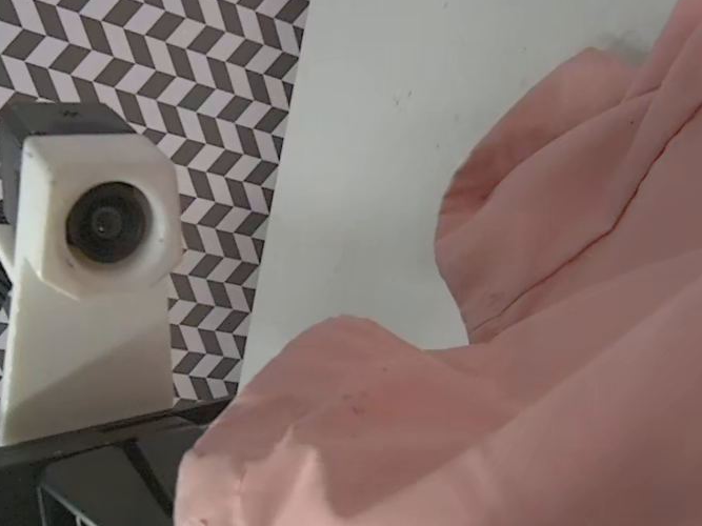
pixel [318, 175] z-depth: 642 millimeters.
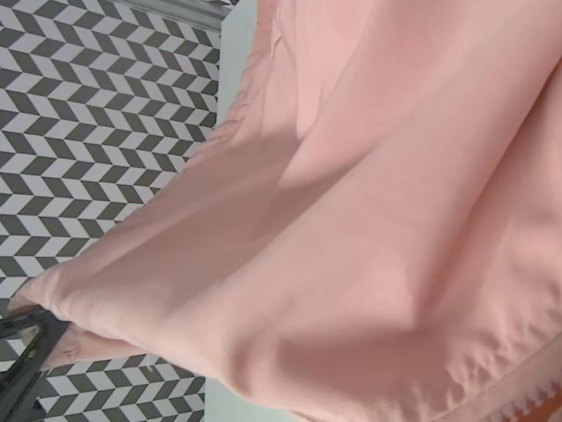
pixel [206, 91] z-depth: 872 millimeters.
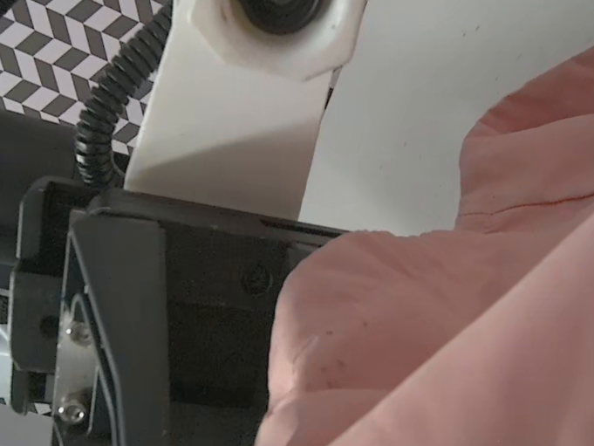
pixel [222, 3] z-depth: 128 millimeters.
